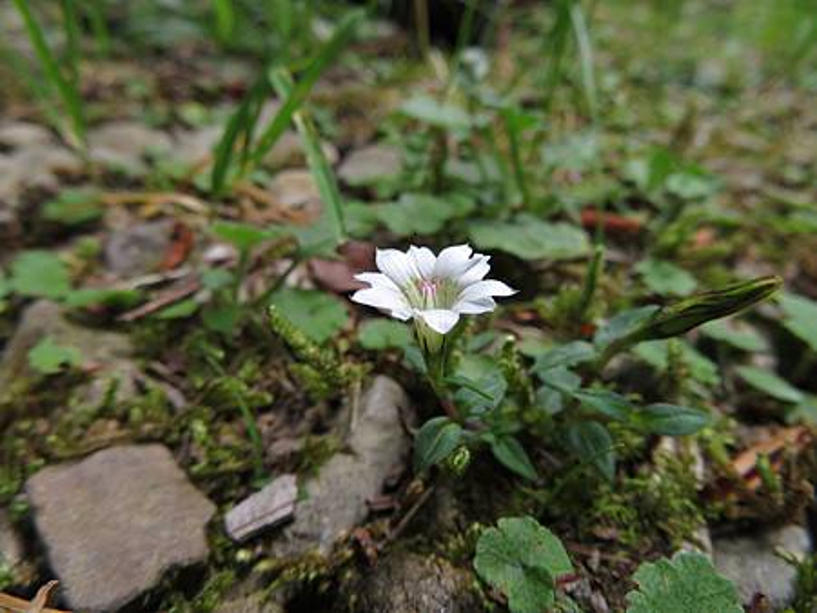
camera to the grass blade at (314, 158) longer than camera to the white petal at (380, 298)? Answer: Yes.
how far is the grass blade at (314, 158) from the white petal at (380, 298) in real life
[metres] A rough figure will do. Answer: Around 0.04 metres.
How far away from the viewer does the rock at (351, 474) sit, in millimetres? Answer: Around 95 millimetres.
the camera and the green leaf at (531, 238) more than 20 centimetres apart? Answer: No.
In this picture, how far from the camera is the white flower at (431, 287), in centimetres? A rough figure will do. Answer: Around 9 centimetres.
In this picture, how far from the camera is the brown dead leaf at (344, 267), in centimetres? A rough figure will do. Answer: Around 12 centimetres.
